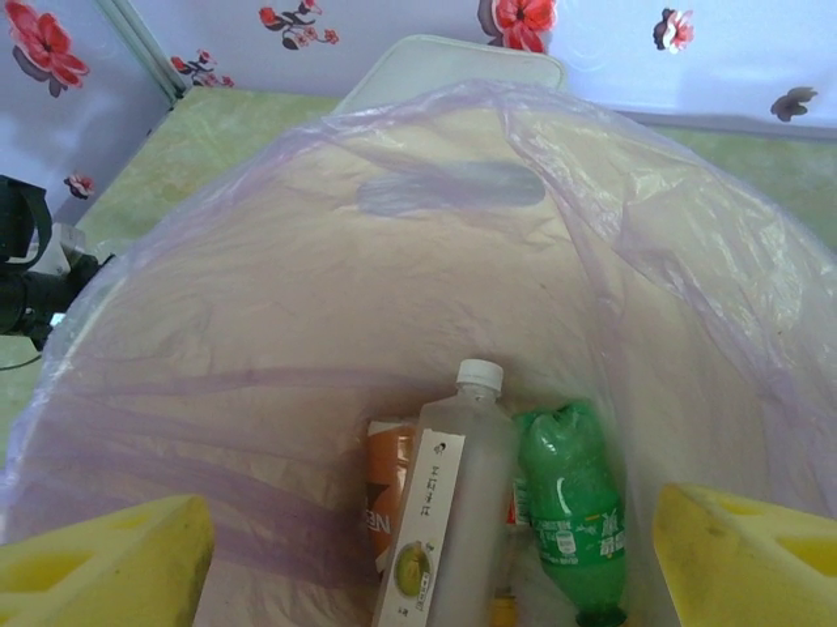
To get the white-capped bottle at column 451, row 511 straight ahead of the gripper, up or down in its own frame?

Down.

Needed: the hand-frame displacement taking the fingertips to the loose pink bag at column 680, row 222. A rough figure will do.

Right 9 centimeters, then up 3 centimeters, then forward 10 centimeters.

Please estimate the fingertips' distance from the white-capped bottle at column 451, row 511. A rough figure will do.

About 22 centimeters.

